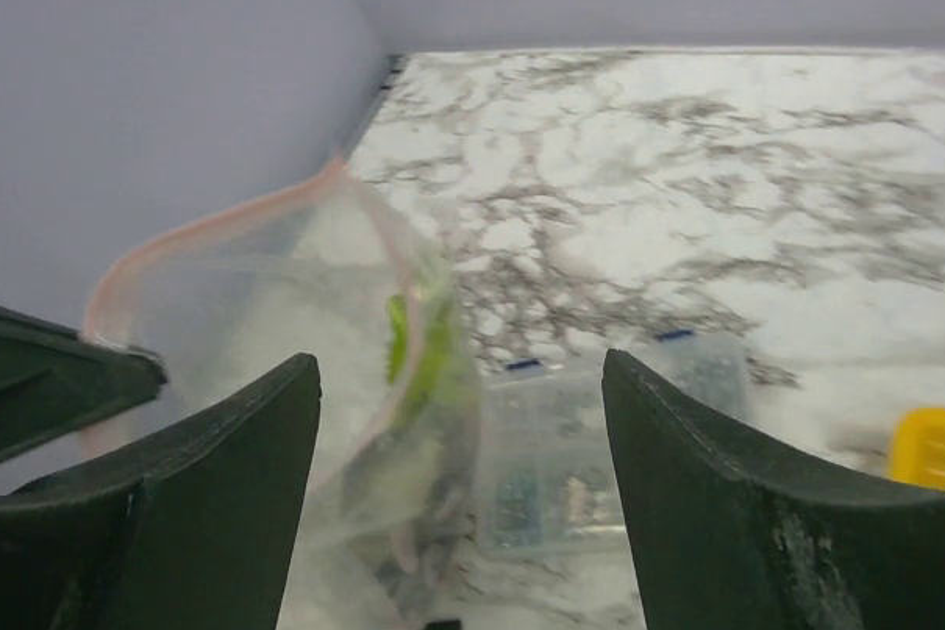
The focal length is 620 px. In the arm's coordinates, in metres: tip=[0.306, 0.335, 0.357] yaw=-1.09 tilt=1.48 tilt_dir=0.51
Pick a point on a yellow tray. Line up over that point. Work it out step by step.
Yellow tray: at (937, 440)
Where the gripper would land: (671, 580)
Error right in the picture ≈ 0.167 m
Error up in the picture ≈ 0.054 m
Picture right, in the arm's axes = (cos(yaw), sin(yaw)) = (cos(-1.09), sin(-1.09)) = (0.462, -0.887)
Picture up, in the arm's axes = (-sin(yaw), cos(yaw)) = (0.887, 0.462)
Move = error right × picture right + error up × picture up = 0.167 × (0.462, -0.887) + 0.054 × (0.887, 0.462) = (0.125, -0.123) m
New position = tip + move = (0.306, 0.335) + (0.125, -0.123) = (0.431, 0.212) m
Distance to move = √(0.125² + (-0.123)²) = 0.175 m
Lined up before the move (within 0.02 m)? 0.175 ≥ 0.02, so no
